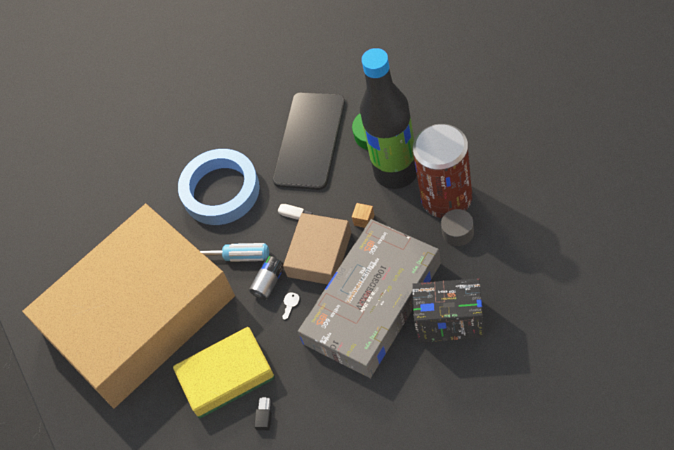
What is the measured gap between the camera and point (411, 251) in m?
1.344

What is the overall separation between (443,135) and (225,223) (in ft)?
1.061

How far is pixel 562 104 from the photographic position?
146.8 centimetres

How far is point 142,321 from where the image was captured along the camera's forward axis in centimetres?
131.9

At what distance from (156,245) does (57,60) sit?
434 mm

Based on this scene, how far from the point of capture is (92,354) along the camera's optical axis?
4.286 ft

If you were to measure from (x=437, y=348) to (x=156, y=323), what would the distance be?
0.337 meters

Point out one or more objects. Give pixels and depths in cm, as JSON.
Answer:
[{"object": "screwdriver", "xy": [241, 252], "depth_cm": 140.0}, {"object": "sponge", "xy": [223, 373], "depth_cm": 131.0}]

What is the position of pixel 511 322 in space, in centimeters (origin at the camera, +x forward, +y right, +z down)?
(131.6, 21.0, 11.7)

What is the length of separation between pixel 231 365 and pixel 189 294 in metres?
0.101

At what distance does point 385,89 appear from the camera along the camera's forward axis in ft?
4.221

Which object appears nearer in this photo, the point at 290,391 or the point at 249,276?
the point at 290,391

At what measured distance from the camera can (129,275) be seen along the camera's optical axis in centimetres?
135.6

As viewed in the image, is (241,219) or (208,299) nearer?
(208,299)

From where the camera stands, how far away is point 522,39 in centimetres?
153.5

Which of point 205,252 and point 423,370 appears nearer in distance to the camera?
point 423,370

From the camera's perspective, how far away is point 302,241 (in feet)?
4.539

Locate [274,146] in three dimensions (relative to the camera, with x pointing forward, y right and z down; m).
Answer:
(1.505, -0.086, -0.108)
